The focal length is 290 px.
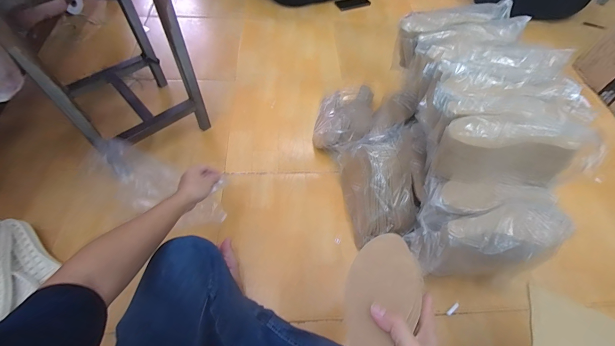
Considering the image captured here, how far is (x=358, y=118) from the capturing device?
35.92 inches

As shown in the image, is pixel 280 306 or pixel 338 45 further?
pixel 338 45

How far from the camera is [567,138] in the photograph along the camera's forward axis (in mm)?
507

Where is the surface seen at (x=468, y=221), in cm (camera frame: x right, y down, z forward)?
(30.2, 9.0, 54.9)

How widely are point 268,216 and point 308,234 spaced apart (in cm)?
11.9

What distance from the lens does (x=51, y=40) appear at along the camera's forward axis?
1027 millimetres

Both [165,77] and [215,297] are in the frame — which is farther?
[165,77]

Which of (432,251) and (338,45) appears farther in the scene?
(338,45)

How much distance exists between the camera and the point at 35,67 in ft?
1.75

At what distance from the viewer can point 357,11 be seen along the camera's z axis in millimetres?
1362

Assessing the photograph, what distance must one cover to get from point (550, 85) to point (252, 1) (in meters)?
1.25

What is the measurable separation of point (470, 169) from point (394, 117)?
0.28 m

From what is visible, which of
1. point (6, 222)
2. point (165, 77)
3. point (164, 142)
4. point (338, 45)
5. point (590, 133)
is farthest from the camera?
point (338, 45)

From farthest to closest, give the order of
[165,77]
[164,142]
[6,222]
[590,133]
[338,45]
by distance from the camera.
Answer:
[338,45] > [165,77] > [164,142] > [6,222] > [590,133]

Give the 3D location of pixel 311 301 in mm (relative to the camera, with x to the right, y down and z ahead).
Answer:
(8, 303, 691)

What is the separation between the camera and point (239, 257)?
2.339ft

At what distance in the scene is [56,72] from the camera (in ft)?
3.33

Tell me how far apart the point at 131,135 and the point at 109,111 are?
0.955 ft

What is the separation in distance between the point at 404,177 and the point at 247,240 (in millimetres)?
423

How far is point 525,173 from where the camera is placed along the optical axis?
23.42 inches

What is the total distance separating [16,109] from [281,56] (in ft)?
2.89

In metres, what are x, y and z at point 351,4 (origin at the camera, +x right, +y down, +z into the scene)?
(0.210, -0.802, 1.398)

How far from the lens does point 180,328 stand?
0.47m
